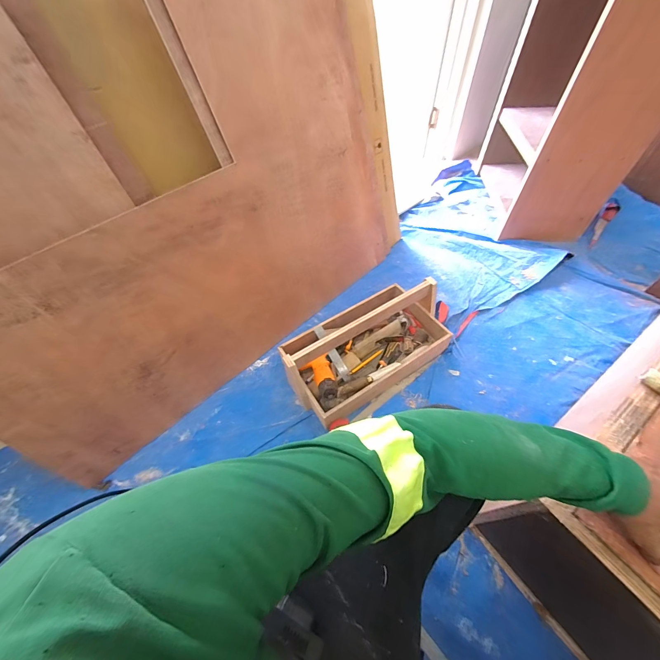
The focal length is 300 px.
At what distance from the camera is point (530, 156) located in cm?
101.9

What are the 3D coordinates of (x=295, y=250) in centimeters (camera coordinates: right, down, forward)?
(-10.8, -24.9, 94.5)

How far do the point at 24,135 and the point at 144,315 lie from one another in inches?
14.85

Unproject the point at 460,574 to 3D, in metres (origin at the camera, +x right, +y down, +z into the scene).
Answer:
(0.277, 0.520, 0.639)

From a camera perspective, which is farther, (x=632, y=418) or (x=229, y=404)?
(x=229, y=404)

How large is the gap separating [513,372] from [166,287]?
3.311 ft

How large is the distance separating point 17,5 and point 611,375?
1.511m

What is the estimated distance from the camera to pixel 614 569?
1.274ft

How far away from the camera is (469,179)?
56.70 inches

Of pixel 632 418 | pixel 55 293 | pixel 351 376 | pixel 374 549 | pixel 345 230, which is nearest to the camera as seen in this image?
pixel 374 549

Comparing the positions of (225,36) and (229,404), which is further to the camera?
(229,404)

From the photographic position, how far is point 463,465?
0.295 meters

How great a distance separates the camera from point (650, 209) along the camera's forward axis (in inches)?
51.19

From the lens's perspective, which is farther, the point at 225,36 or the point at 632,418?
the point at 225,36

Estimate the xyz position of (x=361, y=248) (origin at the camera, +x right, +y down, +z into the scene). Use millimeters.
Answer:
(119, -304, 1124)

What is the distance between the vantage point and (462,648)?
0.580m

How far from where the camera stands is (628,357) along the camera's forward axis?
882mm

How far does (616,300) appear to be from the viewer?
104.8cm

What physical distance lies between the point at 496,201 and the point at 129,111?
1368 mm

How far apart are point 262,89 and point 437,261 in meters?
0.835

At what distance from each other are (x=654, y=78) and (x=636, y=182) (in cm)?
72.1

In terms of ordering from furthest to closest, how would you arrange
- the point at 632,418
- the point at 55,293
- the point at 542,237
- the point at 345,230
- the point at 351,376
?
the point at 542,237 > the point at 345,230 > the point at 351,376 > the point at 55,293 > the point at 632,418

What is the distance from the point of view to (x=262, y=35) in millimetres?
680
